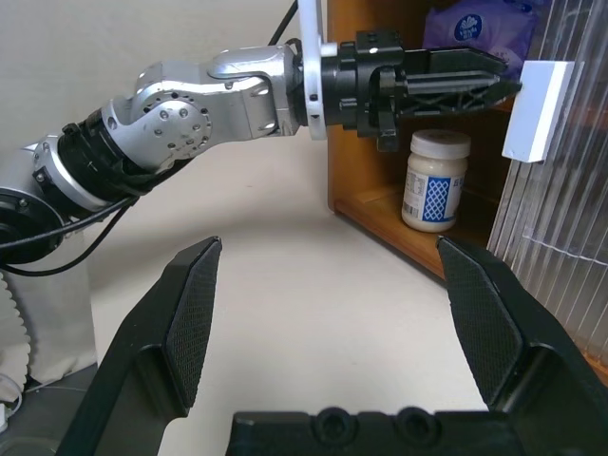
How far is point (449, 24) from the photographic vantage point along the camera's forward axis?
0.311 meters

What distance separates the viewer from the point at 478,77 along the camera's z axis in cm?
22.3

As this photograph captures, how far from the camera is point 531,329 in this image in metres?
0.069

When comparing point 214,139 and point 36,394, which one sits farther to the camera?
point 36,394

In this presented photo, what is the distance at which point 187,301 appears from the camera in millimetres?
79

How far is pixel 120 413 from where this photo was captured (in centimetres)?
6.0

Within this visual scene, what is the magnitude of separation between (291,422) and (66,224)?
0.885 feet

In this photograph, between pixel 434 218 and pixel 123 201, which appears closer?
pixel 123 201

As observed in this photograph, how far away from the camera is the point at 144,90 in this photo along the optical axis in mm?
231

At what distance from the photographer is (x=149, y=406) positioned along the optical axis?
69 millimetres

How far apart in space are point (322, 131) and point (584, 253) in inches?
7.12

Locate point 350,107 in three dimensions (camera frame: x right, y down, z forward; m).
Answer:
(0.032, -0.075, 0.235)

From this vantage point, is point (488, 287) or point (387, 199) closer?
point (488, 287)

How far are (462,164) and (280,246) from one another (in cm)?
19.8

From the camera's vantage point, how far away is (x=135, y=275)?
0.366m

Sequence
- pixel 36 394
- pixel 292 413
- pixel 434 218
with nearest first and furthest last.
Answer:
pixel 292 413, pixel 434 218, pixel 36 394

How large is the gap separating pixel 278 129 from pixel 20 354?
1.009 meters

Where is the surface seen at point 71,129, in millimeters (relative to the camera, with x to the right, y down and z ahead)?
(-157, -67, 256)

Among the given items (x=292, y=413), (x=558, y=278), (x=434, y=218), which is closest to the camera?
(x=292, y=413)

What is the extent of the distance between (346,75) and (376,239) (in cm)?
21.8

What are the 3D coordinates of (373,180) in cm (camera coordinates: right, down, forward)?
(8.8, -5.5, 44.2)

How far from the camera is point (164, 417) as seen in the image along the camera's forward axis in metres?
0.075

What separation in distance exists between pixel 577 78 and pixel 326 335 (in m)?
0.232
